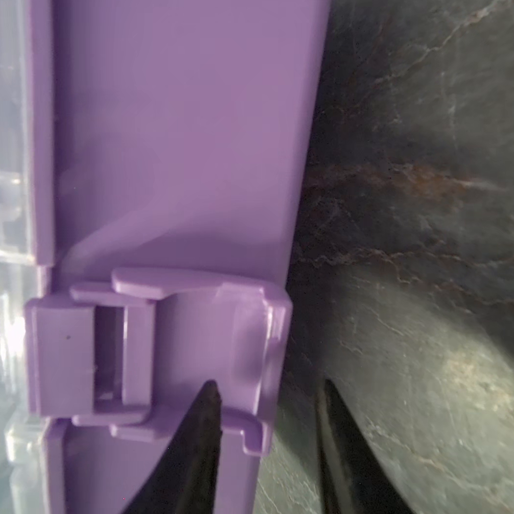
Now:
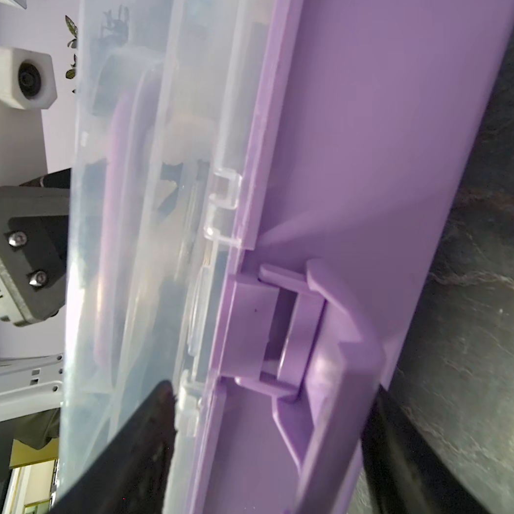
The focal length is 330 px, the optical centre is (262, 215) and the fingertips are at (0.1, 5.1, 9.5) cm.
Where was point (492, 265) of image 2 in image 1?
[367, 240]
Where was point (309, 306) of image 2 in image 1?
[139, 319]
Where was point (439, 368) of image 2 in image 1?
[337, 350]
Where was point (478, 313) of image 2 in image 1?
[361, 290]
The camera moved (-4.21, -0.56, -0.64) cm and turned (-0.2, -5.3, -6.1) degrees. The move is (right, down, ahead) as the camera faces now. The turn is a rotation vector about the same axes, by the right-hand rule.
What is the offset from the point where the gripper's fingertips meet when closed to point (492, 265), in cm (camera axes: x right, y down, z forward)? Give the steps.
Match in image 1: (367, 240)
Lens distortion: small
With the camera's turn undone = (367, 240) rotated by (0.2, 5.3, 6.1) degrees = (398, 253)
Shift in x = 398 - 492 = -94 px
Pixels from centre = 398 - 262 = 136 px
Depth = (focal length * move right - pixels from centre * move ahead) / shift = (330 * (-4.21) - 136 * (-0.64)) / (-94) = (-1389.3 - (-87.04)) / (-94) = -1302.26 / (-94) = 13.9 cm
Right of the camera = (x - centre x) * depth / focal length = (492 - 262) * 13.9 / 330 = 9.7 cm
Down from the camera = (y - centre y) * depth / focal length = (265 - 215) * 13.9 / 330 = 2.1 cm
From the fingertips = (right, down, depth) - fingertips = (9.7, 2.1, 13.9) - (0.1, 5.1, 9.5) = (9.6, -3.0, 4.4) cm
Between the fingers? no
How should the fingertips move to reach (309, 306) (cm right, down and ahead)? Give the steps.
Match in image 1: (139, 319)
Lens distortion: small
With the camera's turn undone = (139, 319) rotated by (0.2, 5.3, 6.1) degrees = (163, 303)
Shift in x = 163 - 309 = -146 px
Pixels from centre = 163 - 262 = -99 px
Depth = (focal length * move right - pixels from centre * move ahead) / shift = (330 * (-4.21) - (-99) * (-0.64)) / (-146) = (-1389.3 - 63.36) / (-146) = -1452.66 / (-146) = 9.9 cm
Right of the camera = (x - centre x) * depth / focal length = (309 - 262) * 9.9 / 330 = 1.4 cm
Down from the camera = (y - centre y) * depth / focal length = (306 - 215) * 9.9 / 330 = 2.7 cm
From the fingertips = (right, down, depth) - fingertips = (1.4, 2.7, 9.9) - (0.1, 5.1, 9.5) = (1.3, -2.4, 0.4) cm
Between the fingers? no
